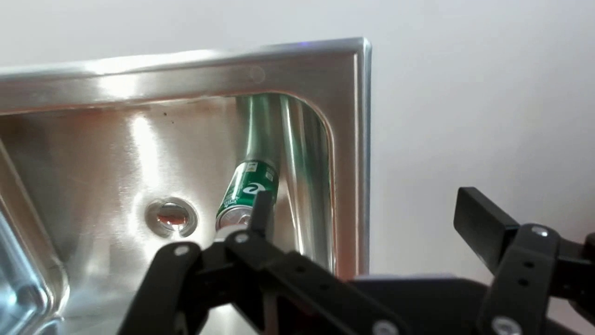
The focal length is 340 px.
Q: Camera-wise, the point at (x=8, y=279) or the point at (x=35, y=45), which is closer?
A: The point at (x=35, y=45).
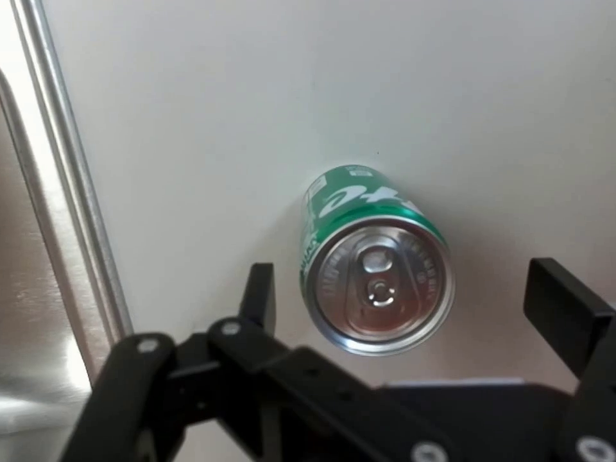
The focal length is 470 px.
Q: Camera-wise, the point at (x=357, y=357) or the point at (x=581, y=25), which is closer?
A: The point at (x=581, y=25).
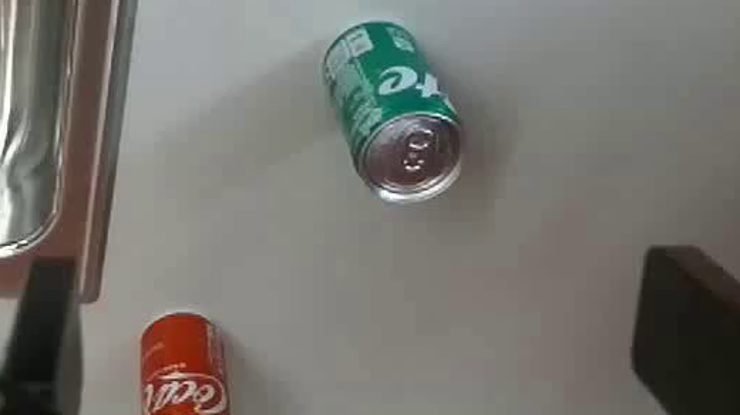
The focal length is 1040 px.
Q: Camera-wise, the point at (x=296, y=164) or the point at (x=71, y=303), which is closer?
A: The point at (x=71, y=303).
